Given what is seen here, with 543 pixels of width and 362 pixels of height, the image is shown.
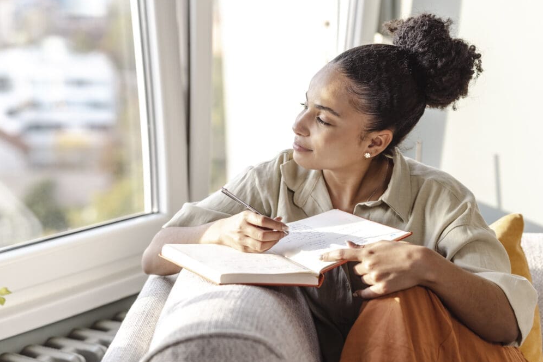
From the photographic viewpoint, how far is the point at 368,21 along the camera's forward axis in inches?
93.2

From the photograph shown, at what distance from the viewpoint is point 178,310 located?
95 cm

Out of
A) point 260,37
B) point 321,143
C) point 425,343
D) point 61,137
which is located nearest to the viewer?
point 425,343

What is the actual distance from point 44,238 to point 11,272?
168 mm

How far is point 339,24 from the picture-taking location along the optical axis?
2416 mm

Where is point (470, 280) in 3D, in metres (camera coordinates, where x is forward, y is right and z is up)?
(1.12, 0.37, -0.19)

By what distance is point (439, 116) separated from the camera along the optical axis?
2215 mm

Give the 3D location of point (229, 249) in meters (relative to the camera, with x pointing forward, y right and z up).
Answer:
(1.19, -0.08, -0.14)

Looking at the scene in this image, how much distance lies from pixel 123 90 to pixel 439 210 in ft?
3.32

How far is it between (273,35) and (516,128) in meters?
0.93

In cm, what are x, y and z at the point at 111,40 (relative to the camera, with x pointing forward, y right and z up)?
(175, -47, 41)

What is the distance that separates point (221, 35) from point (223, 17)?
60 millimetres

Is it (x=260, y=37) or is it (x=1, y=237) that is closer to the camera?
(x=1, y=237)

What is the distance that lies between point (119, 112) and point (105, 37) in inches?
9.0

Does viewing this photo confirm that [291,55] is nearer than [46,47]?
No

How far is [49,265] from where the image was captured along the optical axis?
1.62m

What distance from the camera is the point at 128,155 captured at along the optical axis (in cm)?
188

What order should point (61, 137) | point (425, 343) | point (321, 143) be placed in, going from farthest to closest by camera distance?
point (61, 137)
point (321, 143)
point (425, 343)

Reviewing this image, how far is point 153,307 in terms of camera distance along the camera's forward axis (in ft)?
4.34

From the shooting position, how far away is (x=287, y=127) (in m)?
2.37

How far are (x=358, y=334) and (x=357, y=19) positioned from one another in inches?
63.7

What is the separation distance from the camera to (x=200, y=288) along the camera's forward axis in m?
1.04

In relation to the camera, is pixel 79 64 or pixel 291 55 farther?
pixel 291 55
